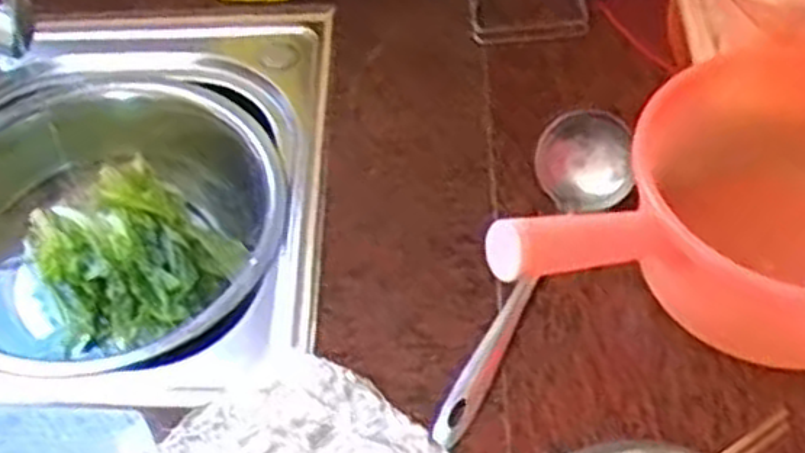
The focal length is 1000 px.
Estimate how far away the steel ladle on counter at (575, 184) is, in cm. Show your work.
Edges: (579, 109), (451, 450)
Real size: about 25.0 cm
Size in pixels = sqrt((579 - 451)^2 + (450 - 109)^2) = 364 px
Depth = focal length * real size / size in pixels = 1000 * 25.0 / 364 = 68.7 cm
